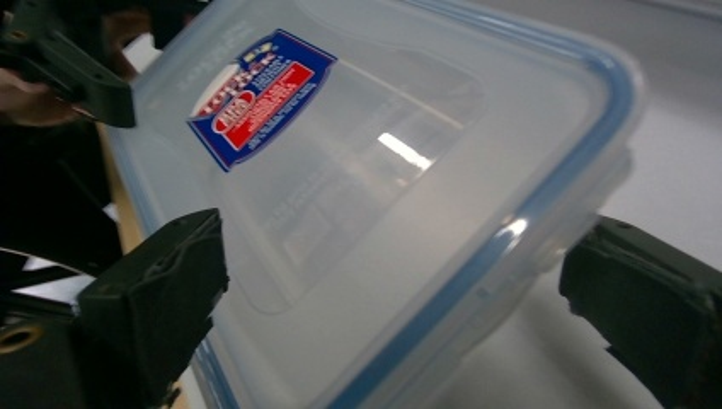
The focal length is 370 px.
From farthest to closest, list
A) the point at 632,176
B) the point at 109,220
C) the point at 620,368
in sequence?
1. the point at 109,220
2. the point at 632,176
3. the point at 620,368

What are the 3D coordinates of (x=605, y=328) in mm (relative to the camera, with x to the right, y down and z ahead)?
(52, 26, 78)

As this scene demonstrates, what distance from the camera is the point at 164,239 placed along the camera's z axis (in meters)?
0.076

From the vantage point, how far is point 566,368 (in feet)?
0.383

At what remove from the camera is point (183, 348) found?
0.072 metres

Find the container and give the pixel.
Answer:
[383,128]

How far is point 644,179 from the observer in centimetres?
13.1

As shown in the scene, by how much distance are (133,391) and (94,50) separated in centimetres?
19.8

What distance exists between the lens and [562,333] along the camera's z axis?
0.398ft

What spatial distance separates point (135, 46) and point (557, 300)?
445 mm

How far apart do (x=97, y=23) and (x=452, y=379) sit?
0.236 meters

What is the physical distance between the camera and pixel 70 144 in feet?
1.211

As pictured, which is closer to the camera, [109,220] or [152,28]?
[152,28]

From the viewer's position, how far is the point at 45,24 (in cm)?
16.3

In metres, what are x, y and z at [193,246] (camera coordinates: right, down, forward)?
(-0.034, 0.009, 0.074)

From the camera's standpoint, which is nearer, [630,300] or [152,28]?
[630,300]

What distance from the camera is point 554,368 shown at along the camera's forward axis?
0.118m
